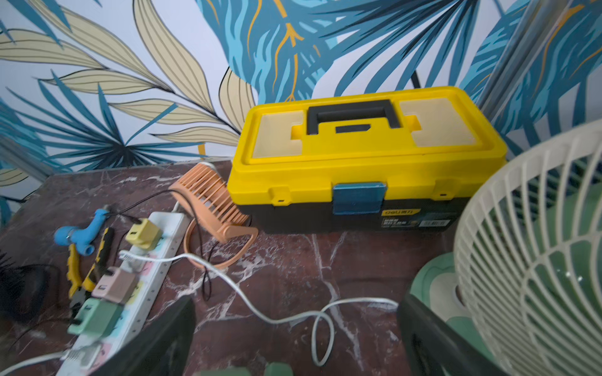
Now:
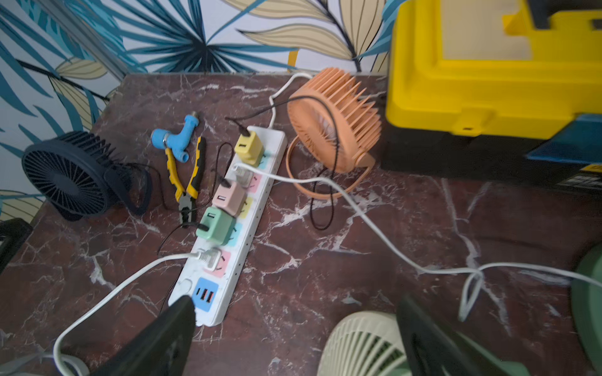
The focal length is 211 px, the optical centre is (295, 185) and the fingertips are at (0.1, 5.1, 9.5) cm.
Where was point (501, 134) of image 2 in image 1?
[303, 202]
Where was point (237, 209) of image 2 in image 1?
[123, 296]
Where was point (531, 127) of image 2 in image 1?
[316, 195]
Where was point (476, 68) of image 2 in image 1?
[267, 163]
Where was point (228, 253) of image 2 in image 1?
[109, 345]
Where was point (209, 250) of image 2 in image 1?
[88, 346]
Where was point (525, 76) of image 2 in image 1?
[293, 166]
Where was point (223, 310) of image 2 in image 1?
out of view
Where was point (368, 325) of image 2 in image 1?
out of view
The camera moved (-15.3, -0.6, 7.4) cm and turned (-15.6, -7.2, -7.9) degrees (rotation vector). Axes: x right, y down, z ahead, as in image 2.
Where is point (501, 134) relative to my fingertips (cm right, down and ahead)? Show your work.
In image 1: (303, 202)
Lens distortion: small
Corrected for the turn = (303, 202) rotated by (15.6, 7.2, 7.9) degrees = (332, 147)
Shift in x = 332 − 501 = -169 px
Pixels from centre = 332 − 295 = 37 px
Depth = (focal length × move right − pixels from centre × move ahead) ÷ shift = (211 × (-15.3) − 37 × 7.4) ÷ (-169) = (-3228.3 − 273.8) ÷ (-169) = -3502.1 ÷ (-169) = 20.7 cm
Right of the camera ≈ 20.3 cm
Down from the camera ≈ -4.7 cm
From the fingertips = (right, down, depth) − fingertips = (20.3, -4.7, 20.7) − (0.1, 5.1, 9.5) = (20.2, -9.8, 11.2) cm
Between the fingers? no
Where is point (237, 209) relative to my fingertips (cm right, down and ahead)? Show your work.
In image 1: (123, 296)
Lens distortion: small
Corrected for the turn = (123, 296) rotated by (15.6, 7.2, 7.9) degrees = (167, 206)
Shift in x = 167 − 237 = -70 px
Pixels from centre = 167 − 295 = -128 px
Depth = (focal length × move right − pixels from centre × move ahead) ÷ shift = (211 × (-15.3) − (-128) × 7.4) ÷ (-70) = (-3228.3 − (-947.2)) ÷ (-70) = -2281.1 ÷ (-70) = 32.6 cm
Right of the camera ≈ -9.1 cm
Down from the camera ≈ 3.4 cm
From the fingertips = (right, down, depth) − fingertips = (-9.1, 3.4, 32.6) − (0.1, 5.1, 9.5) = (-9.2, -1.7, 23.1) cm
Between the fingers? no
